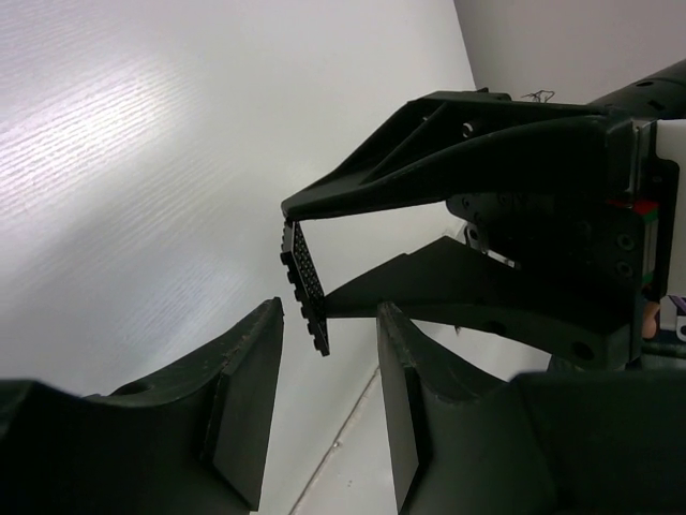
how much to nudge the hand left or right for the black studded lego plate near x=311, y=295
left: 0.8 cm
Tell me the along-axis distance from the gripper's tips to the black studded lego plate near x=311, y=295.
1.9 cm
